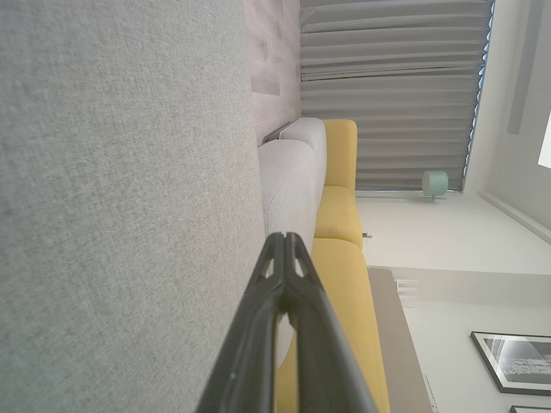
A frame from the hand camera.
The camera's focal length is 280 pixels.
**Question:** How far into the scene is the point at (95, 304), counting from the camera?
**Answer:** The range from the camera to the point at (95, 304) is 155 millimeters.

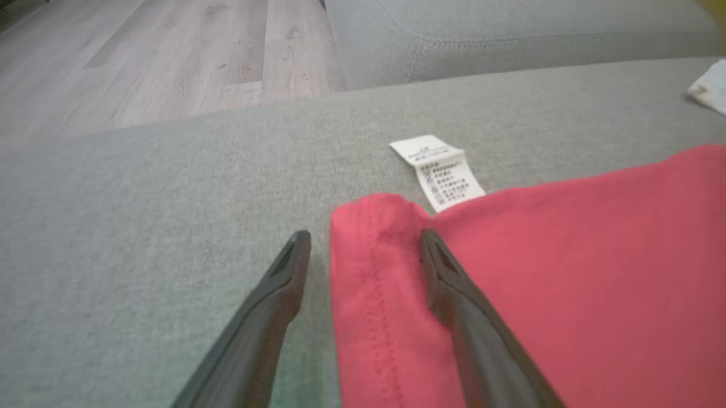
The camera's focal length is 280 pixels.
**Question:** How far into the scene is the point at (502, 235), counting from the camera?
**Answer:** The range from the camera to the point at (502, 235) is 115 millimeters.

